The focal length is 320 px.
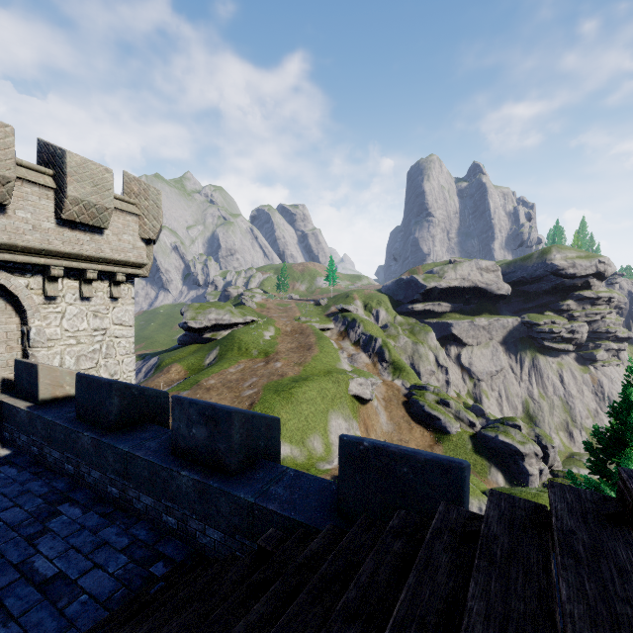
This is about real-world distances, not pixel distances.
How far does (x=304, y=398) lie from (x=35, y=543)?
29403 mm

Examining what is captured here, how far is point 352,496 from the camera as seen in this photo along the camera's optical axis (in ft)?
12.0

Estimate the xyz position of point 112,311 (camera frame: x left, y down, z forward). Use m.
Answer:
(7.07, -0.19, 10.96)

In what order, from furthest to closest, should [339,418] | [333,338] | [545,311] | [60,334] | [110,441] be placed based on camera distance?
[545,311] > [333,338] > [339,418] > [60,334] > [110,441]

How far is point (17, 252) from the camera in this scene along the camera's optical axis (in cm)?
804

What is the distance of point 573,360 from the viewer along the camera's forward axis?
69.1 m

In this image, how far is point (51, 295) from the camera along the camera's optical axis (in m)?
8.99

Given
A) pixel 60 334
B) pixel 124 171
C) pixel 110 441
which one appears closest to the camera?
pixel 110 441

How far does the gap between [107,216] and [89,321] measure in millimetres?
3421

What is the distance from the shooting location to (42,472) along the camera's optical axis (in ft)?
21.3

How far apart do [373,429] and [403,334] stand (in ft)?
98.2

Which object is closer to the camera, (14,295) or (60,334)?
(14,295)

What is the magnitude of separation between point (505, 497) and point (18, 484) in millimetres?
8223

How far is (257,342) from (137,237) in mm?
37837

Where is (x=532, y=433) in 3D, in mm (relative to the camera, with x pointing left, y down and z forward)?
(-22832, 12382, 33438)

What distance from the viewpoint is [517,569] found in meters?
1.59

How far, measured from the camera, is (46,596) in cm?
381

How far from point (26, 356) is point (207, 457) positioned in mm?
7490

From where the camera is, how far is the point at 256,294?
3024 inches

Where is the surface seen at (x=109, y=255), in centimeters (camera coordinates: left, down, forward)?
(670, -197, 1023)

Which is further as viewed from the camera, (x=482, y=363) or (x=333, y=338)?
(x=482, y=363)

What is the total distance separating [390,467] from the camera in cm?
342
